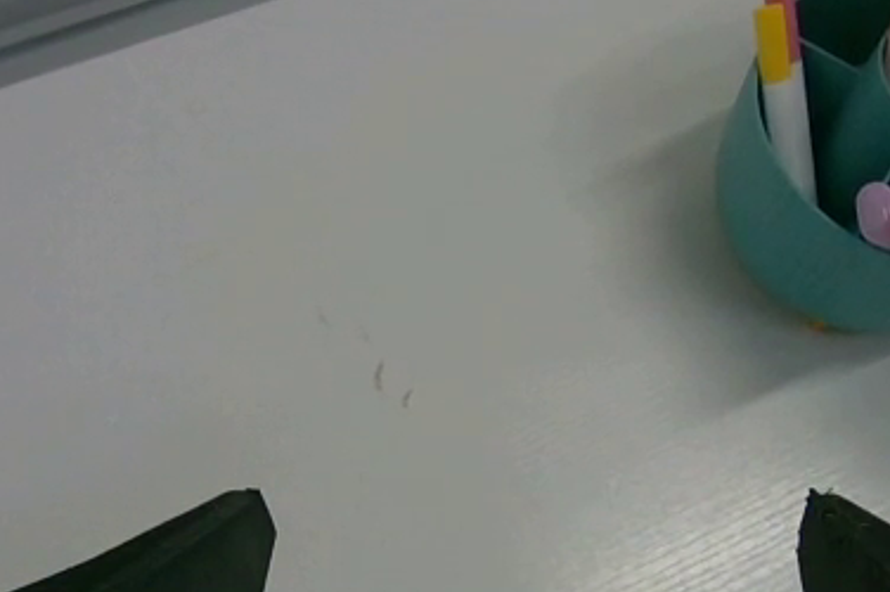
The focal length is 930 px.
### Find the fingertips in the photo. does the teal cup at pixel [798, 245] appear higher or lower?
Higher.

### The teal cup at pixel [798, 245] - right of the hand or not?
Yes

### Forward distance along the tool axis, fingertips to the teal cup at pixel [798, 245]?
22.0 cm.

